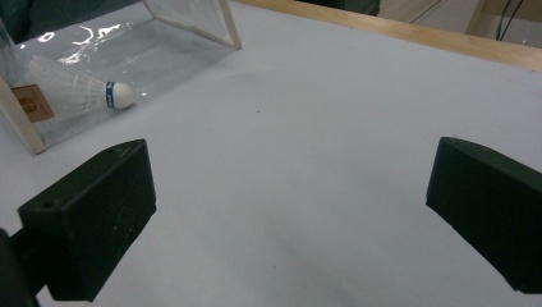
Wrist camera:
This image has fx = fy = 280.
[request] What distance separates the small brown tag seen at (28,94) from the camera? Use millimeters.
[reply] 225 millimeters.
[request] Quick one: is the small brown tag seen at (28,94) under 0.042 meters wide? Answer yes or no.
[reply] Yes.
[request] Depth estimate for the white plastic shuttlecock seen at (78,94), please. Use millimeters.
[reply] 254 millimeters.
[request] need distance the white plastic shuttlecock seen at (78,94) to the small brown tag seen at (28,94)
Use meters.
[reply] 0.036 meters.
